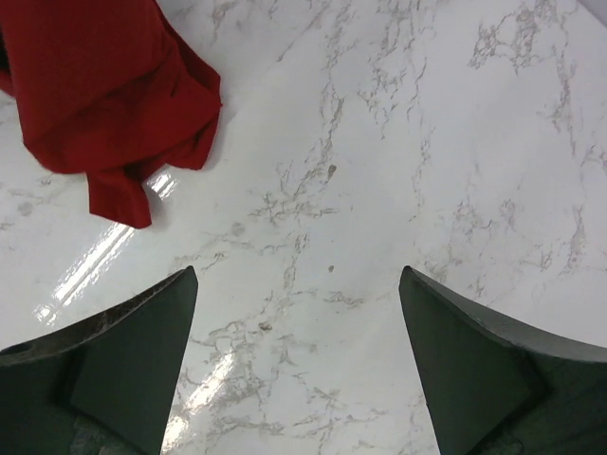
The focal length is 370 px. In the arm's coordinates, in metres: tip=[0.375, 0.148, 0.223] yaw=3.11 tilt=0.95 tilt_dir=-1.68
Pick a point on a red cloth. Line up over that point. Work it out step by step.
Red cloth: at (119, 101)
Where the gripper would land: (276, 266)
Gap right in the picture ≈ -0.137 m
Gap up in the picture ≈ 0.144 m
Picture right, in the arm's axes = (cos(yaw), sin(yaw)) = (cos(3.11), sin(3.11)) = (-1.000, 0.032)
Picture up, in the arm's axes = (-sin(yaw), cos(yaw)) = (-0.032, -1.000)
Move = gap right * picture right + gap up * picture up = -0.137 * (-1.000, 0.032) + 0.144 * (-0.032, -1.000) = (0.132, -0.148) m
New position = tip + move = (0.375, 0.148) + (0.132, -0.148) = (0.507, 0.000) m
Distance to move = sqrt(0.132^2 + (-0.148)^2) = 0.198 m
Lined up to begin with (within 0.02 m)? 0.198 >= 0.02, so no
